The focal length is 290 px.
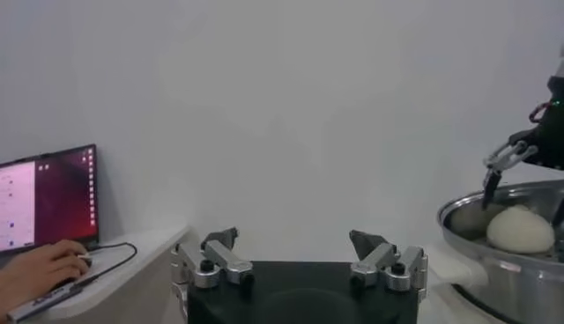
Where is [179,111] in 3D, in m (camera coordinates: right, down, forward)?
(-0.260, -0.129, 0.722)

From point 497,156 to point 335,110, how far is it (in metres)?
0.343

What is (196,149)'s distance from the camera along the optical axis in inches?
28.40

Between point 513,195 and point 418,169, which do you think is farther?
point 418,169

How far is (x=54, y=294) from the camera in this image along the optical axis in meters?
0.417

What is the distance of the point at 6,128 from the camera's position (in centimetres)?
79.5

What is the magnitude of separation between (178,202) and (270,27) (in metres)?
0.485

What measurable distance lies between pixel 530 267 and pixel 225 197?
59.0 cm

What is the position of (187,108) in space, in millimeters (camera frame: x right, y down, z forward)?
(-239, -135, 719)

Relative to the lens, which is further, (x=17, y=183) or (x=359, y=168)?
(x=17, y=183)

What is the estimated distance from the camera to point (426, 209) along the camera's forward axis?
657 mm

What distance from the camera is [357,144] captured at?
667mm

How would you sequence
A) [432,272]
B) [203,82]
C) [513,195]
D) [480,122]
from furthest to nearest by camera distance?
[203,82], [480,122], [513,195], [432,272]

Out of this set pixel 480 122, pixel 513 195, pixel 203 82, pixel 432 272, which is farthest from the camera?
pixel 203 82

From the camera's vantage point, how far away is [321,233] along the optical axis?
2.275 feet

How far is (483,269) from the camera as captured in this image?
0.965 ft

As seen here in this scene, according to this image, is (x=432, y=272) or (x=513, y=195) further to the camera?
(x=513, y=195)

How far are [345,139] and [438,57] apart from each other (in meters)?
0.266

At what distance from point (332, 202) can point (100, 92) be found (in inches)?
25.91

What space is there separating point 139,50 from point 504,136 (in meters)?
0.873

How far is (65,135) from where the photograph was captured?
0.770 metres

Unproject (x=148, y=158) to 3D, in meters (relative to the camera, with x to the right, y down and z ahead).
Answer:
(-0.346, -0.013, 0.740)

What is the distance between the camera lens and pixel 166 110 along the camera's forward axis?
0.727 m
